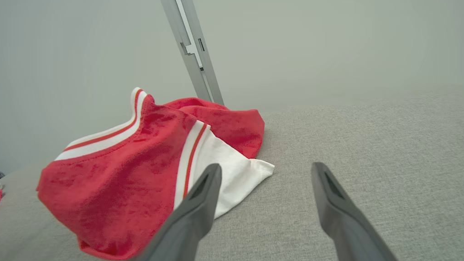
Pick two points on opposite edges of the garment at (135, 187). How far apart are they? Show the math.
True size ≈ 18.5 cm
Opposite edges: (77, 237), (229, 110)
Size in the image = √((229 - 77)² + (237 - 110)²) = 198 px
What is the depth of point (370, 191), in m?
0.223
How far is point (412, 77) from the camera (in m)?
0.697
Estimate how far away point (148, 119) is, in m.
0.205
